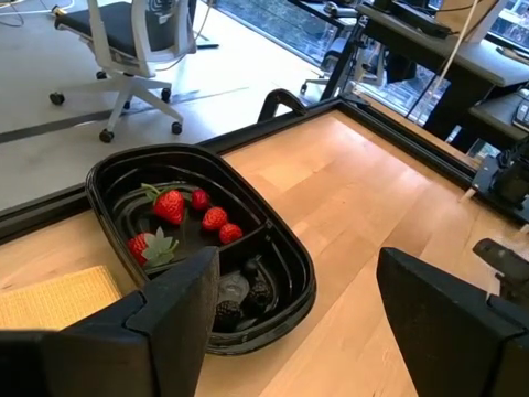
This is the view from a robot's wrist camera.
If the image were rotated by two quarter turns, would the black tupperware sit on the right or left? right
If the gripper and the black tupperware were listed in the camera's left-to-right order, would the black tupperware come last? no
